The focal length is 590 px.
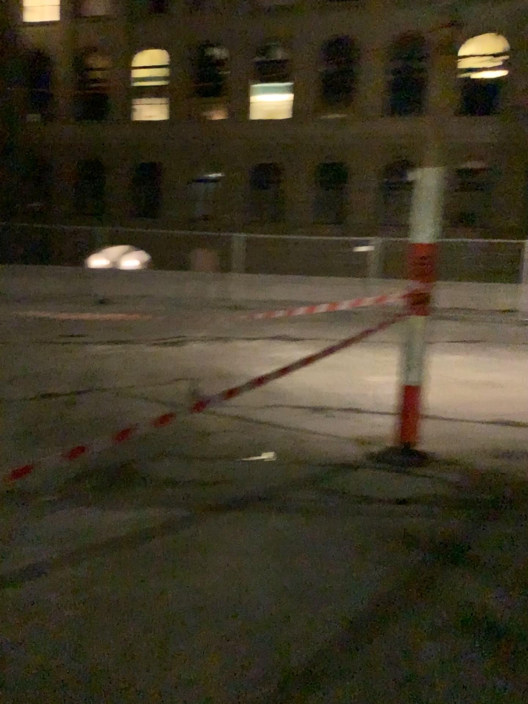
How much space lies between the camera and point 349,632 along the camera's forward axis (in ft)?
7.08

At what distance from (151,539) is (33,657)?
2.92 ft

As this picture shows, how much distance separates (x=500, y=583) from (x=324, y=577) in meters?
0.75

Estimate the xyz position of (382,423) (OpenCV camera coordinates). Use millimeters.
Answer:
(980, 651, 4809)

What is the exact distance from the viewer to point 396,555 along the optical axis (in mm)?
2725

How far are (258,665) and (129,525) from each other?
48.3 inches

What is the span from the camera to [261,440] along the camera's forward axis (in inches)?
172

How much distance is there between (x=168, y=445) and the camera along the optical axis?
13.8 feet

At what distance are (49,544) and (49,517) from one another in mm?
307

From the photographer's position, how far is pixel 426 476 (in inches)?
147

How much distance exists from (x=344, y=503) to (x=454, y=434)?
1.69m

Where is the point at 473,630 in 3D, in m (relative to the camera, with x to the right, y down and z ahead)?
(0.79, 1.07, 2.19)

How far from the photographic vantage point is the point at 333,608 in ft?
7.58

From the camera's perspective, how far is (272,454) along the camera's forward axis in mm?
4078

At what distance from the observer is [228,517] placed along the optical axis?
311 cm

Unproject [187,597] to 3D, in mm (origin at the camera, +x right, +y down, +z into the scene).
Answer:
(-308, 1024, 2375)

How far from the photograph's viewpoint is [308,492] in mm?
3445
